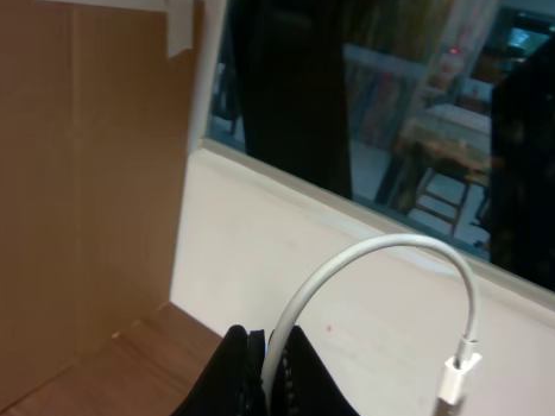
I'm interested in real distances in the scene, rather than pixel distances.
direct distance point (365, 205)–point (313, 260):
12.8 cm
depth to point (382, 397):
65.7 cm
lens-to-point (313, 260) distance:
64.9 cm
nearer to lens (point (480, 294) / point (205, 320)):
Point (480, 294)
viewer distance to point (426, 35):
50.3 cm
